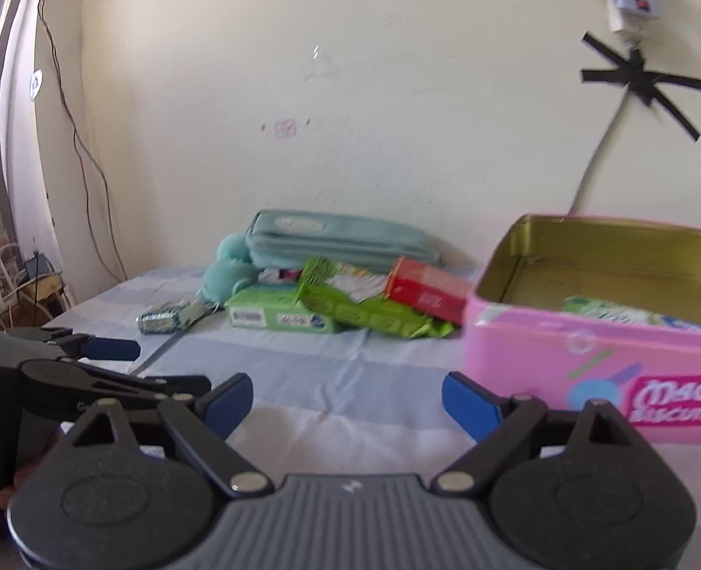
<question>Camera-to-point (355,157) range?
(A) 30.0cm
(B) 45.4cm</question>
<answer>(B) 45.4cm</answer>
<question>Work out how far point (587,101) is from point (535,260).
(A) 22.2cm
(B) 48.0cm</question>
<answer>(A) 22.2cm</answer>
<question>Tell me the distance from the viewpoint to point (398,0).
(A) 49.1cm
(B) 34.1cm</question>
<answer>(B) 34.1cm</answer>
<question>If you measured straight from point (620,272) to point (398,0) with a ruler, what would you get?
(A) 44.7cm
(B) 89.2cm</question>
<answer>(A) 44.7cm</answer>
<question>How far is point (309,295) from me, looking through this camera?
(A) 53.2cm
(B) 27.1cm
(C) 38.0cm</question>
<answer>(B) 27.1cm</answer>
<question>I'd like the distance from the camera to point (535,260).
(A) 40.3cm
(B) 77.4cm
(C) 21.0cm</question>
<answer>(A) 40.3cm</answer>
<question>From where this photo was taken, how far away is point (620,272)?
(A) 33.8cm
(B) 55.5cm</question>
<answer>(A) 33.8cm</answer>
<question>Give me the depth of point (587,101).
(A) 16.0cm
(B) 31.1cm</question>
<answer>(B) 31.1cm</answer>
